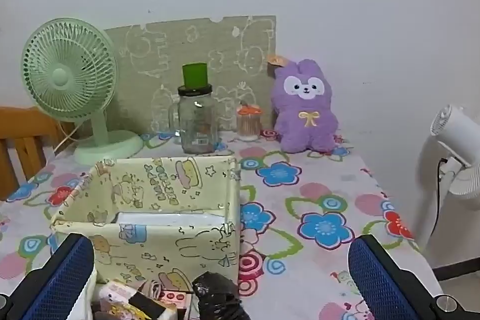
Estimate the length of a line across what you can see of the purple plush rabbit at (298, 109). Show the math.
Real size: about 11.7 cm
Opposite edges: (278, 114), (330, 102)
Size in pixels = sqrt((330 - 278)^2 + (114 - 102)^2) = 53 px
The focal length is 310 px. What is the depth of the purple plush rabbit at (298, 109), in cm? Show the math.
Distance = focal length * real size / size in pixels = 310 * 11.7 / 53 = 68.4 cm
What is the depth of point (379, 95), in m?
0.721
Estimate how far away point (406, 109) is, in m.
0.728
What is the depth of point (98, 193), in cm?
39.5
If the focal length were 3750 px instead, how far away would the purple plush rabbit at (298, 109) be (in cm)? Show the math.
Distance = focal length * real size / size in pixels = 3750 * 11.7 / 53 = 827.8 cm
